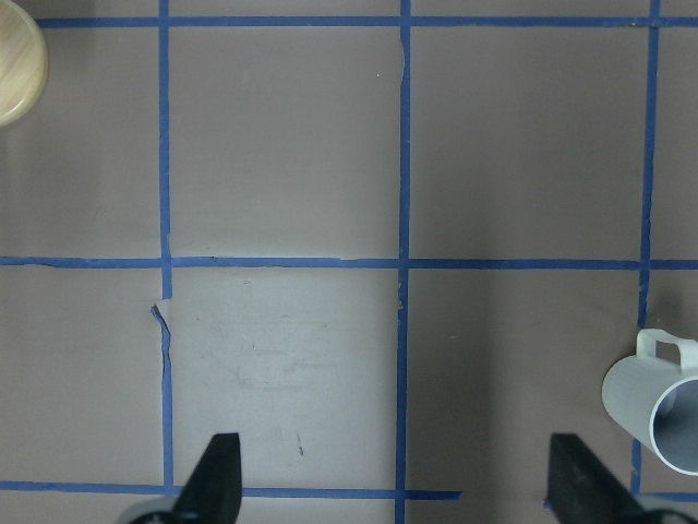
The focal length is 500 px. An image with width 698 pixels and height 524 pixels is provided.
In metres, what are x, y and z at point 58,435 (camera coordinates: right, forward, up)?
(-0.307, 0.523, -0.181)

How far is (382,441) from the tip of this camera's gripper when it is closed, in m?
0.378

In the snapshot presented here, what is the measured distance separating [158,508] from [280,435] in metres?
0.150

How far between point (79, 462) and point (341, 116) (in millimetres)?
448

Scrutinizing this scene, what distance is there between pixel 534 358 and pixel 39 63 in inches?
22.18

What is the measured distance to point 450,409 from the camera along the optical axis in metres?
0.513

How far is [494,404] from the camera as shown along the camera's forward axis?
511mm

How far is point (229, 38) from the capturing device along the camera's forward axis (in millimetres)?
495

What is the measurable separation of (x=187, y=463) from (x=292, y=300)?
20.3 centimetres

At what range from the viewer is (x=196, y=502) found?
11.1 cm

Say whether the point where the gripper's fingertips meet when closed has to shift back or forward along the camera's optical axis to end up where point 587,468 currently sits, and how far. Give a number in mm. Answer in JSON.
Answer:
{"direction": "back", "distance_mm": 37}

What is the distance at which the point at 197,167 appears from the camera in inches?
19.82

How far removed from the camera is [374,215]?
50.3 centimetres

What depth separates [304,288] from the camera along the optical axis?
20.02 inches

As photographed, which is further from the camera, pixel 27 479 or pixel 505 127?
pixel 27 479

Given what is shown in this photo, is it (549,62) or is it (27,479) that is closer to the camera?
(549,62)

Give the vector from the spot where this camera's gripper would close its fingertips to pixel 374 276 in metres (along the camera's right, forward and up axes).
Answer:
(0.009, 0.346, 0.043)

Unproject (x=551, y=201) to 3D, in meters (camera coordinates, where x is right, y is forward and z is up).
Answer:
(0.195, 0.498, 0.059)

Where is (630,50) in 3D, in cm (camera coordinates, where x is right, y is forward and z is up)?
(26.9, 48.7, 20.4)

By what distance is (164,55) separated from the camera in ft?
1.631

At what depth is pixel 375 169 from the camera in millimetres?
500

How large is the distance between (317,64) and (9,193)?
13.29 inches

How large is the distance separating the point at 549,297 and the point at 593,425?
0.139 meters

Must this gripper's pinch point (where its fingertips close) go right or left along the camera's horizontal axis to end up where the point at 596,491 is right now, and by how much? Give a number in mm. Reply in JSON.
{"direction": "right", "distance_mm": 45}
